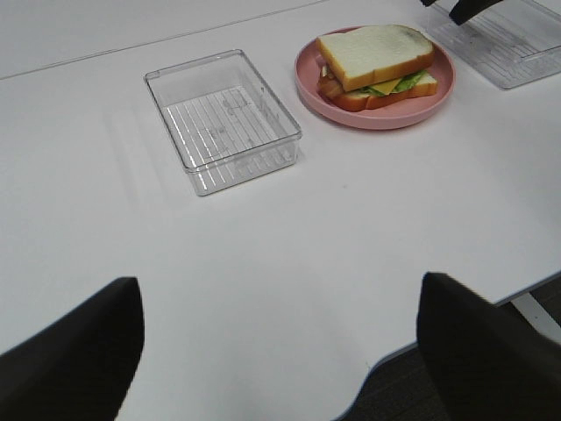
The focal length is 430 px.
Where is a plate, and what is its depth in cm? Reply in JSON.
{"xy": [409, 111], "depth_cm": 54.9}
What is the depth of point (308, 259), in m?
0.42
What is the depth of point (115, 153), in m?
0.52
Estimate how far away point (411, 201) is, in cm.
46.3
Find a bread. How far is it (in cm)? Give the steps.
Pixel: (365, 56)
Edge pixels: (329, 65), (425, 38)
Apparent size = sqrt((425 - 329)^2 + (65 - 38)^2) = 100 px
Physical size: about 13.5 cm
Depth = focal length * physical size / apparent size = 430 * 13.5 / 100 = 58.0 cm
